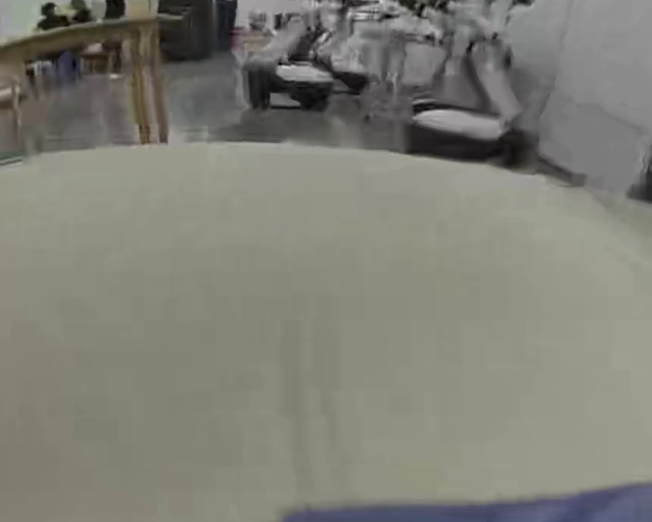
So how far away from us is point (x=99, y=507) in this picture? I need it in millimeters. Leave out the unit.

190

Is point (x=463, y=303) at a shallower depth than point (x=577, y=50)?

yes

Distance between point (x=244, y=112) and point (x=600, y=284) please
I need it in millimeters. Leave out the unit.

3707

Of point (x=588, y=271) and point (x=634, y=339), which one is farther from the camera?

point (x=588, y=271)

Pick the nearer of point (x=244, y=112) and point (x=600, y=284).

point (x=600, y=284)

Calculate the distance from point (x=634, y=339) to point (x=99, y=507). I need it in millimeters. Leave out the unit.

480

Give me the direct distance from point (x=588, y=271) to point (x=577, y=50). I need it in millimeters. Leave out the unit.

2961

